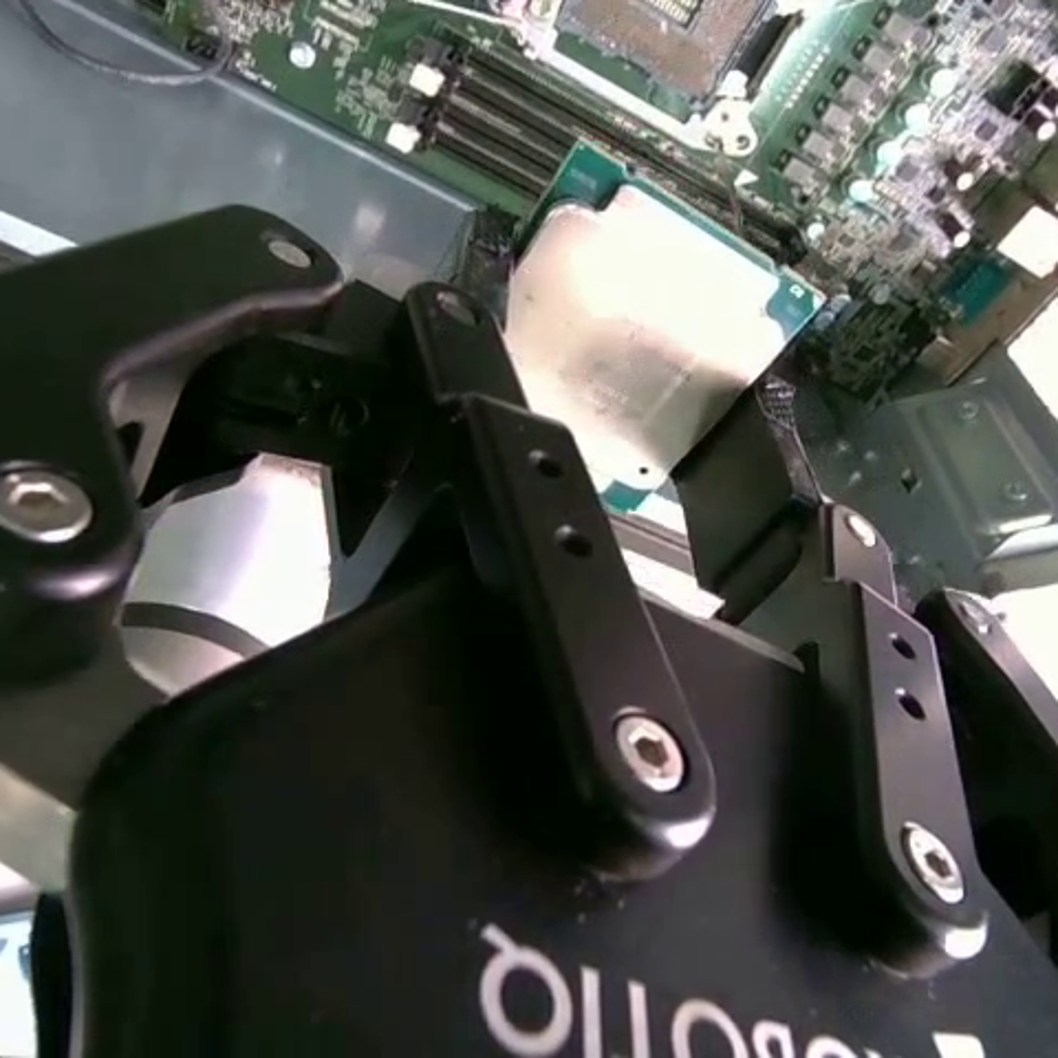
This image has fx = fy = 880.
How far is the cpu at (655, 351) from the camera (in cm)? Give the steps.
Physical span ≈ 4.6 cm
Edge pixels: (516, 262), (733, 401)
Span in pixels = √((733 − 516)² + (401 − 262)²) = 258 px
Depth = focal length × physical span ÷ span in pixels = 880 × 4.6 ÷ 258 = 15.7 cm
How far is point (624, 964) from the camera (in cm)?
6.3
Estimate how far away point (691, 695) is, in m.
0.088
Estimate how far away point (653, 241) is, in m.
0.142
